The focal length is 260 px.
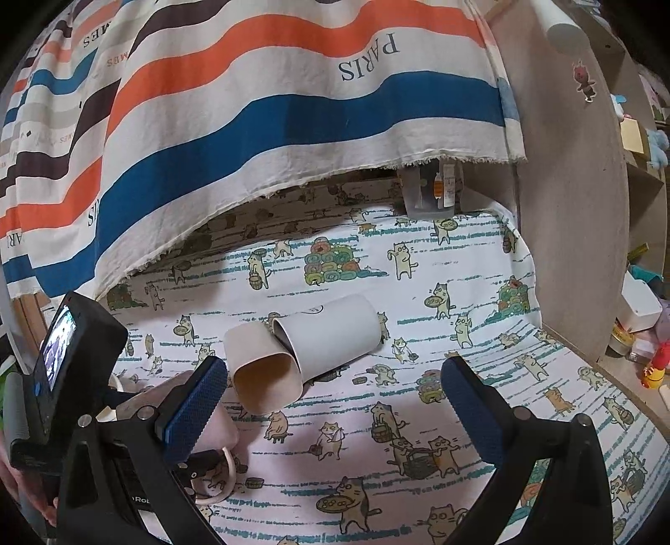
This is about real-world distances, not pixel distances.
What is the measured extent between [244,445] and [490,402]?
224 millimetres

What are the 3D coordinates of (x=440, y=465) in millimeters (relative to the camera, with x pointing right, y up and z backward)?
(84, -146, -154)

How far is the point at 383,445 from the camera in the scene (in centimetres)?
18.6

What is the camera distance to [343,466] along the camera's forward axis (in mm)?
171

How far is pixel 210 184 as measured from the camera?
0.284 metres

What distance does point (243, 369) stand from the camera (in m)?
0.272

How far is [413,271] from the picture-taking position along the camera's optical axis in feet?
1.137

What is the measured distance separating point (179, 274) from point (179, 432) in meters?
0.343

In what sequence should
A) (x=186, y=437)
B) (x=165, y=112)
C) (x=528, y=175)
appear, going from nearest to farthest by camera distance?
(x=186, y=437) < (x=165, y=112) < (x=528, y=175)

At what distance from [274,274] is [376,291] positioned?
14.2cm

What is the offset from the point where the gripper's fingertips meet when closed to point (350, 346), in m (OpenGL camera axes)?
(0.016, -0.035, -0.153)

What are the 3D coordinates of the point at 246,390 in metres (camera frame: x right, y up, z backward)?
(-0.098, -0.120, -0.257)

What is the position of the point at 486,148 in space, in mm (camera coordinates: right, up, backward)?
(192, 170, -252)

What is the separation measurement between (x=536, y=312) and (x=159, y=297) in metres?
0.600

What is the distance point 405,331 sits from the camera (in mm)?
351

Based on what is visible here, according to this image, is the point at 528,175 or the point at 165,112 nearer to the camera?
the point at 165,112

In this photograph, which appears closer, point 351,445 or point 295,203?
point 351,445

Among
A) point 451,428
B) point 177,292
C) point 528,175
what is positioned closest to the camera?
point 451,428

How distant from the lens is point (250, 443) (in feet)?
0.663

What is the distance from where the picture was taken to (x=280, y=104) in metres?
0.229

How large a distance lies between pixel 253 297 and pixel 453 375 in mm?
309

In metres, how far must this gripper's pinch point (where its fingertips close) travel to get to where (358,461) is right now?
0.120

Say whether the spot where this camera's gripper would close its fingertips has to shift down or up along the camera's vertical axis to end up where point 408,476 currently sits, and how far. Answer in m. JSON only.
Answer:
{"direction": "down", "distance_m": 0.113}

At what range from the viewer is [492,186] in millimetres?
361

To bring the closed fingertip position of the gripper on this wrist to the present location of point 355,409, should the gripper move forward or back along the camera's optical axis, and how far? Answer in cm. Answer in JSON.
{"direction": "forward", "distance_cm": 10.5}

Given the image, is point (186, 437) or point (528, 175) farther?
point (528, 175)

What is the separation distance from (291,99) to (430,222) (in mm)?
243
